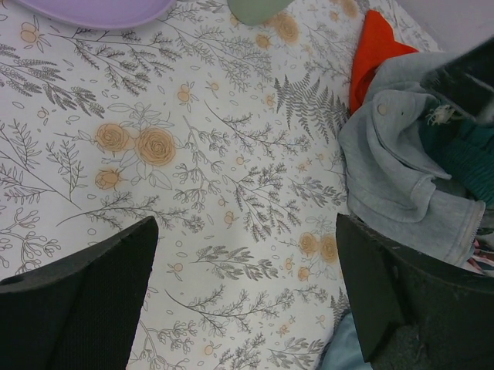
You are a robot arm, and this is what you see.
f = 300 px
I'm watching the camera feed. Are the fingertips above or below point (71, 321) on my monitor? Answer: above
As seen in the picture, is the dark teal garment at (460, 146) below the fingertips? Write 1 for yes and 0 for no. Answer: 0
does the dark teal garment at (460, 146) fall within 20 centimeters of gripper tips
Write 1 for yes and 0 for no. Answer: 0
